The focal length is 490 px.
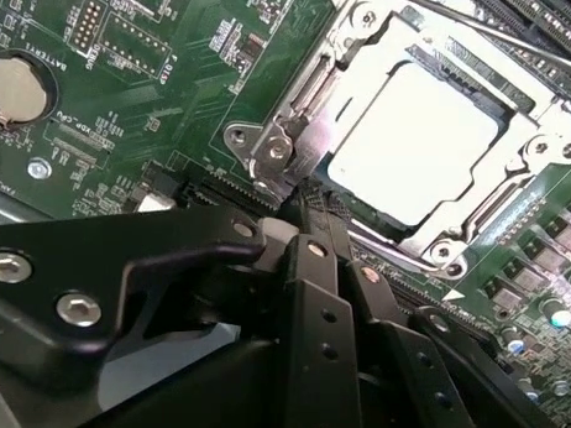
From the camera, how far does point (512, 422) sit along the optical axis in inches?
3.63

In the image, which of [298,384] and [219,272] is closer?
[298,384]

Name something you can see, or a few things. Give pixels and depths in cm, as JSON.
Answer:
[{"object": "thin locking lever", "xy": [529, 50], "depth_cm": 14.7}, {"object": "cpu cover", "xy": [529, 134], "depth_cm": 15.4}, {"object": "round coin battery", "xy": [15, 85], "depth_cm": 14.9}]

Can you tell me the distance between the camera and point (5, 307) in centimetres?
6.3

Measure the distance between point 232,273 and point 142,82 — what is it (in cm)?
8.0

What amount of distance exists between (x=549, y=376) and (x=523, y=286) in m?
0.060

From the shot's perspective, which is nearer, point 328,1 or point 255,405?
point 255,405

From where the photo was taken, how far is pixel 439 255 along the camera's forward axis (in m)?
0.175

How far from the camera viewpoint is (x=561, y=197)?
170mm

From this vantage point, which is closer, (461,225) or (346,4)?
(346,4)

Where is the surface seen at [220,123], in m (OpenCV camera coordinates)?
(-0.021, -0.029, 0.160)

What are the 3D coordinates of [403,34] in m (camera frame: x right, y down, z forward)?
(0.033, -0.051, 0.141)

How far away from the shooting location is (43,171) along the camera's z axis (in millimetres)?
166

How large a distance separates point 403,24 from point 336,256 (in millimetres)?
69

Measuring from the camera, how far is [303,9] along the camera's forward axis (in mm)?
144

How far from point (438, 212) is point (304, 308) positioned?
9.2 cm

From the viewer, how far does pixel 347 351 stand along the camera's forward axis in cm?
8.4

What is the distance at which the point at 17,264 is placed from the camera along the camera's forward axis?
7.1cm
